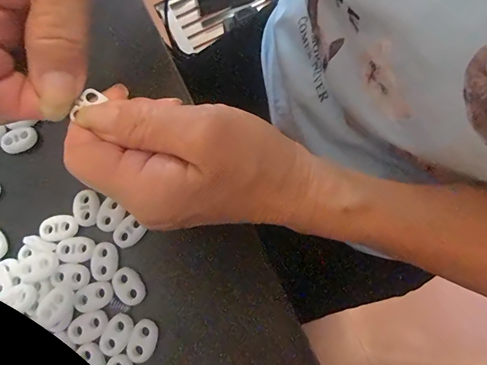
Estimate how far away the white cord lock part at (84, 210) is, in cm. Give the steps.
Edges: (86, 189), (86, 227)
Physical size ≈ 2.3 cm
Apparent size = 227 − 189 = 38 px
Focal length ≈ 350 px
Depth = focal length × physical size ÷ apparent size = 350 × 2.3 ÷ 38 = 21.2 cm
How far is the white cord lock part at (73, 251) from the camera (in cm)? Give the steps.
Edges: (56, 249), (94, 249)
Physical size ≈ 2.3 cm
Apparent size = 94 − 56 = 38 px
Depth = focal length × physical size ÷ apparent size = 350 × 2.3 ÷ 38 = 21.2 cm
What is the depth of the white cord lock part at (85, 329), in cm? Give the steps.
Edges: (69, 338), (106, 315)
Physical size ≈ 2.5 cm
Apparent size = √((106 − 69)² + (338 − 315)²) = 44 px
Depth = focal length × physical size ÷ apparent size = 350 × 2.5 ÷ 44 = 19.9 cm
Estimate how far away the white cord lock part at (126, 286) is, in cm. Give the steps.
Edges: (118, 269), (138, 304)
Physical size ≈ 2.3 cm
Apparent size = √((138 − 118)² + (304 − 269)²) = 40 px
Depth = focal length × physical size ÷ apparent size = 350 × 2.3 ÷ 40 = 20.1 cm
